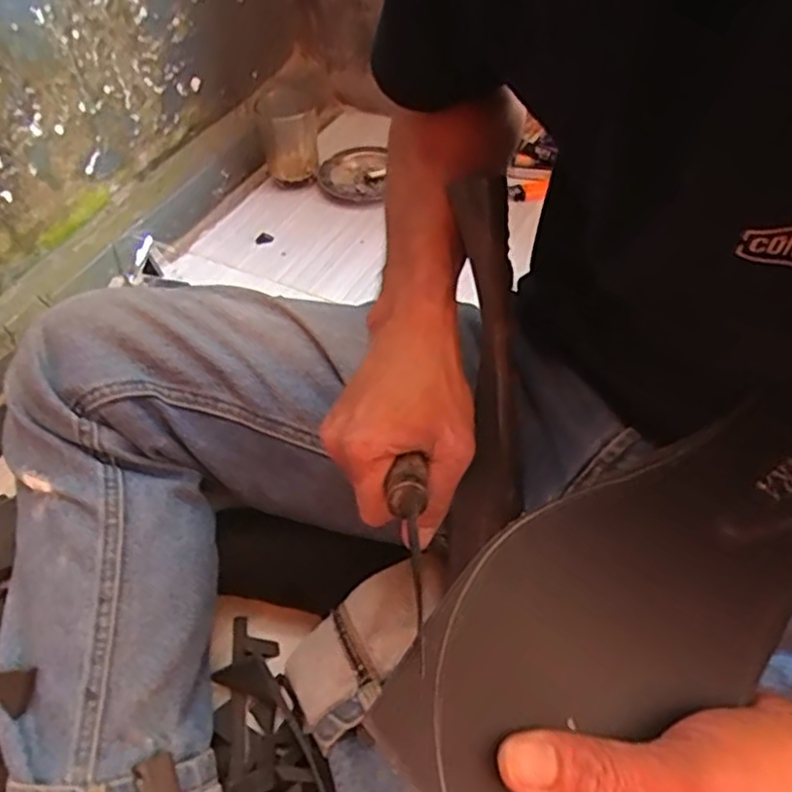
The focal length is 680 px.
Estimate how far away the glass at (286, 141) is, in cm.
81.0
